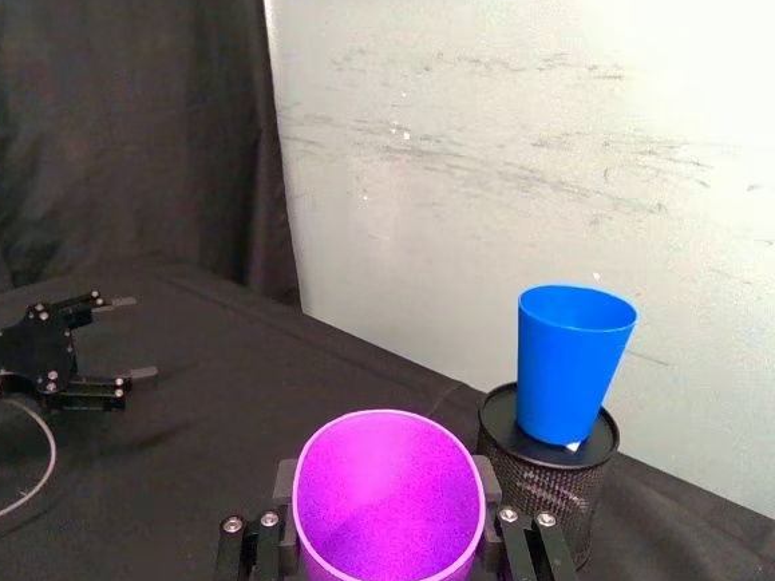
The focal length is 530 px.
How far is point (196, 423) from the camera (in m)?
0.481
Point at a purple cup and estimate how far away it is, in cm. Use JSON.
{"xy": [390, 509], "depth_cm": 16.9}
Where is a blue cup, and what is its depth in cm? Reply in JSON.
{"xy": [582, 366], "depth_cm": 28.1}
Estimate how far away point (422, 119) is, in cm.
78.5
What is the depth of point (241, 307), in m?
0.694
